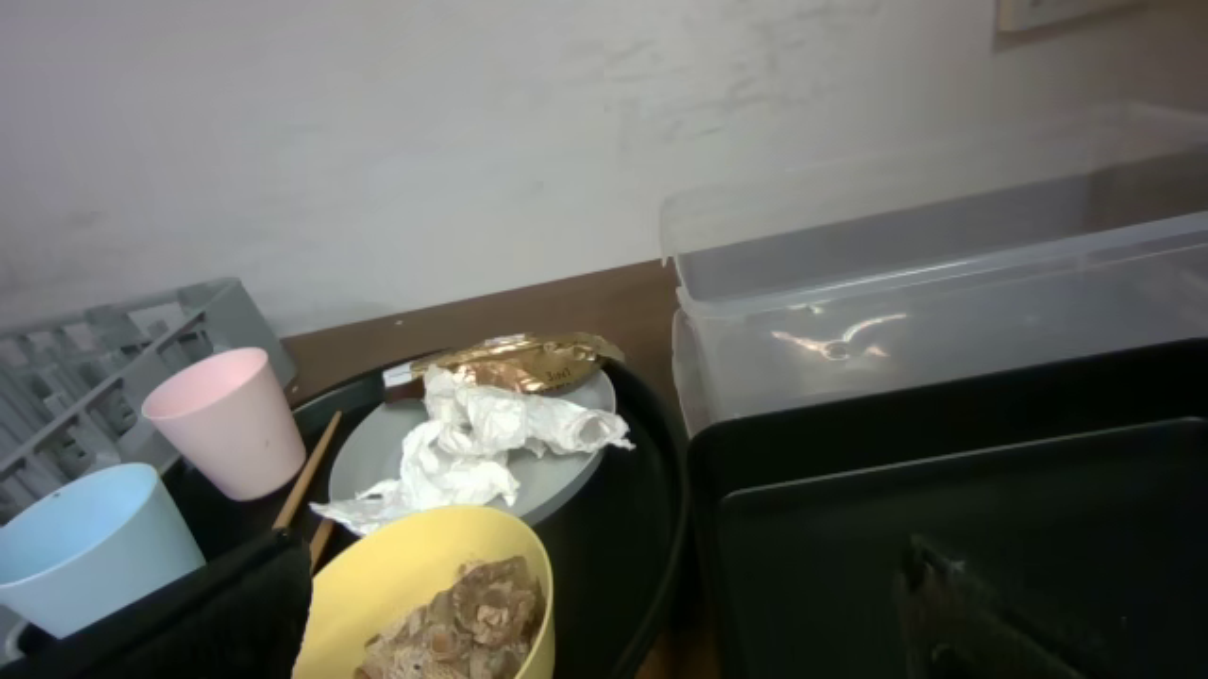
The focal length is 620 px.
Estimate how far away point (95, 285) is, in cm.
64.1
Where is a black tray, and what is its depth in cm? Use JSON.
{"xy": [827, 480], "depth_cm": 31.9}
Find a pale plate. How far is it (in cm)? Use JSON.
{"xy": [552, 478], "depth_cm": 36.3}
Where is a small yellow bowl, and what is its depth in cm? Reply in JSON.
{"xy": [384, 578], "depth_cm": 28.8}
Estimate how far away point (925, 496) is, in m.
0.296
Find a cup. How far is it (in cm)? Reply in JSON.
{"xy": [216, 408], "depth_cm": 37.2}
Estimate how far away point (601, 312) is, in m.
0.547
